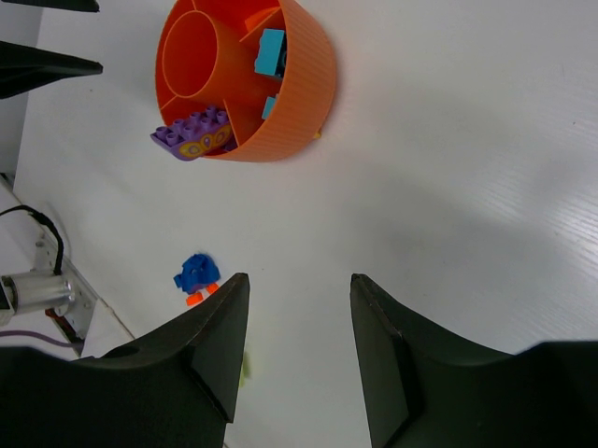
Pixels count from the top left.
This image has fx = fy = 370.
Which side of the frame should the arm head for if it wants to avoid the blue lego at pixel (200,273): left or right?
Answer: Right
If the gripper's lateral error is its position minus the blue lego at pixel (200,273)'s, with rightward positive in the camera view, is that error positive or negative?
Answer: Positive
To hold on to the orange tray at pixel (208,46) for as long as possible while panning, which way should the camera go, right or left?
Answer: Left
